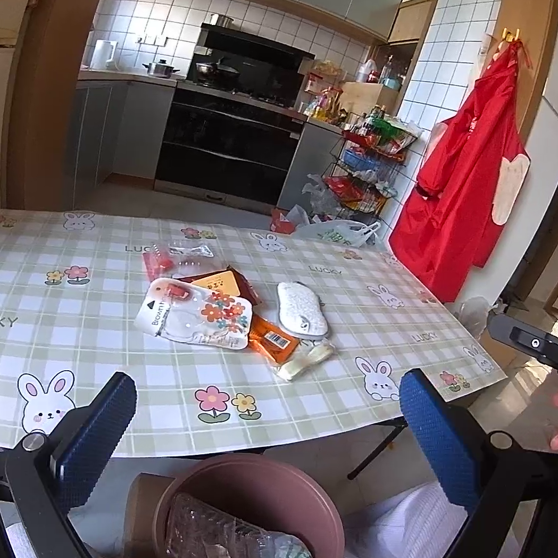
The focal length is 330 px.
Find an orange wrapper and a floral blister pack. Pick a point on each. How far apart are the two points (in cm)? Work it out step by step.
Orange wrapper: at (274, 343), depth ≈ 50.0 cm
Floral blister pack: at (197, 318), depth ≈ 47.5 cm
Offset in the image plane ≈ 12.2 cm
Depth offset = 50.0 - 47.5 = 2.5 cm
Straight-line distance = sqrt(offset in the image plane^2 + depth offset^2) = sqrt(12.2^2 + 2.5^2) = 12.5 cm
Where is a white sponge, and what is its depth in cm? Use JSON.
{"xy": [301, 308], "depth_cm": 57.5}
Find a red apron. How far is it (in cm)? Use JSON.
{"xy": [465, 175], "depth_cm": 91.0}
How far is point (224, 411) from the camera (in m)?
0.368
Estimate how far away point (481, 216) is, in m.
0.952
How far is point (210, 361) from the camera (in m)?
0.430
